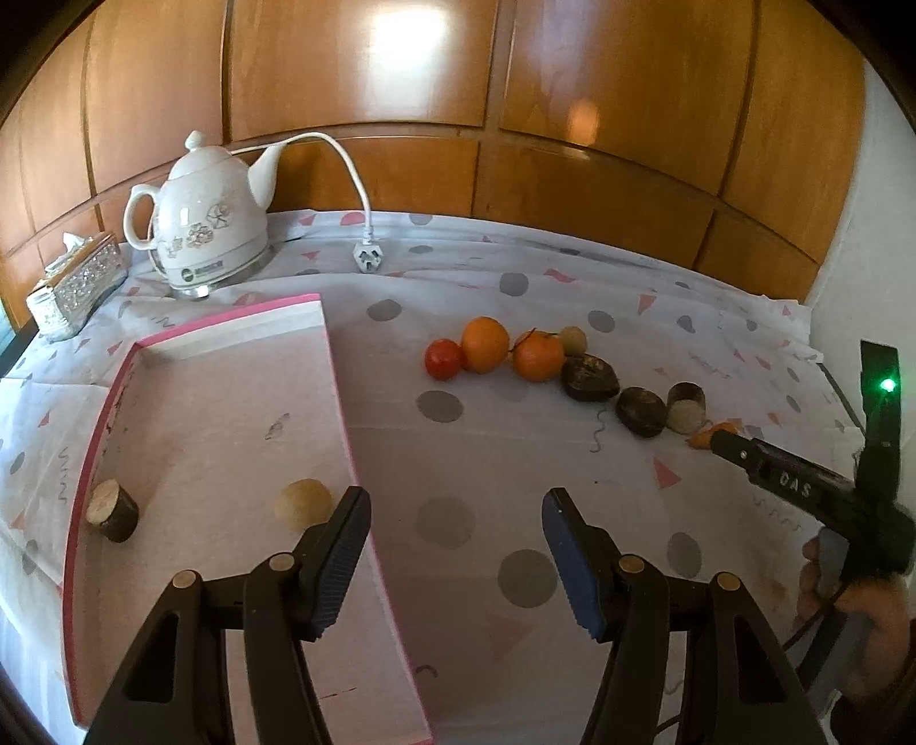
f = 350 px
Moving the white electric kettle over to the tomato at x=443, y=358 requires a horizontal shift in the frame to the right.
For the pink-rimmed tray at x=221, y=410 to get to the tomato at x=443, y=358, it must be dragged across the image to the right.
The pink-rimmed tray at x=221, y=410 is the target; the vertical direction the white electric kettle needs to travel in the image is down.
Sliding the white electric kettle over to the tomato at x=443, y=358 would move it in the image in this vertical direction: down.
